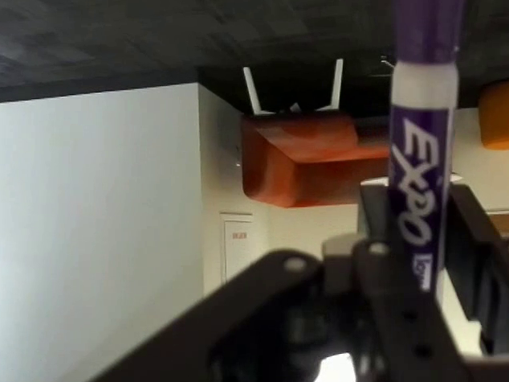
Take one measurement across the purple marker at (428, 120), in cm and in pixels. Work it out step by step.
Actual size ≈ 1.6 cm
Edge pixels: (389, 119), (452, 121)
Size in the image = √((452 − 389)² + (121 − 119)²) = 63 px
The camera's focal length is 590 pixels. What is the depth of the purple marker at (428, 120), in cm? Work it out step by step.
Distance = focal length × actual size ÷ size in the image = 590 × 1.6 ÷ 63 = 15.0 cm
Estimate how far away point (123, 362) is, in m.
0.093
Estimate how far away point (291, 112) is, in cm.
379.1
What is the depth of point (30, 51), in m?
3.174
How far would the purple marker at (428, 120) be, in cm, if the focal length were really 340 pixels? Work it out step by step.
Distance = focal length × actual size ÷ size in the image = 340 × 1.6 ÷ 63 = 8.6 cm
